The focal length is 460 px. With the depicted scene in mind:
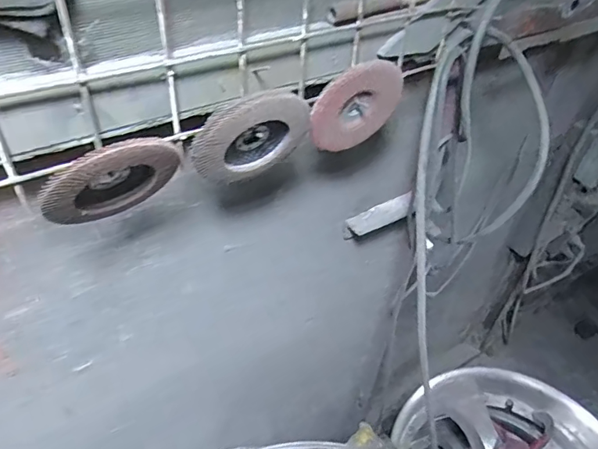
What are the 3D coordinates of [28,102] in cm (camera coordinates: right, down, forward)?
(-16.3, -7.3, 28.0)

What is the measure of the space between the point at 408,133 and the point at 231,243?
24.9 cm

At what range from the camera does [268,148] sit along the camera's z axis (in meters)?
0.388

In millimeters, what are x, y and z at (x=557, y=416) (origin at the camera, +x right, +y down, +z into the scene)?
(552, 411, 994)

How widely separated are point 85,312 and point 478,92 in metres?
0.649

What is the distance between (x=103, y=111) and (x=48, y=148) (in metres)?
0.043

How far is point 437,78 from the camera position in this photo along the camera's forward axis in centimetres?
45.1

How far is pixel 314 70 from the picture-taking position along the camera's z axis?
0.388 meters

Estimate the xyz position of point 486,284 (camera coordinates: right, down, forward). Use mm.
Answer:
(530, 169, 1315)

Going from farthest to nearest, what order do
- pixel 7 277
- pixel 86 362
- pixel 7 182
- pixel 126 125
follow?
pixel 86 362 > pixel 7 277 > pixel 126 125 > pixel 7 182

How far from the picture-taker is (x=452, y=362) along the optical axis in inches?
56.91

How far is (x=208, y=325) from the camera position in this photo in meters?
0.588

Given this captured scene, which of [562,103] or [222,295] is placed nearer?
[222,295]

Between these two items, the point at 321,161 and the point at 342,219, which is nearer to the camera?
the point at 321,161

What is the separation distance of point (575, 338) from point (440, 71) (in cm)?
137.3

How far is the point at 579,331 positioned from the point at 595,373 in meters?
0.132

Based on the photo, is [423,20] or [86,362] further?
[86,362]

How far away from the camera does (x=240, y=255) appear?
54.5 cm

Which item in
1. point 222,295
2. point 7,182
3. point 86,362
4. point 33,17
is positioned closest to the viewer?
point 33,17

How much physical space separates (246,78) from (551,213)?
939 mm

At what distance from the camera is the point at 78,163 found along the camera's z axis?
0.920 feet

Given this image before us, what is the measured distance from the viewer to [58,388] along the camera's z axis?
1.650 ft

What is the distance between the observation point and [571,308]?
5.456 ft
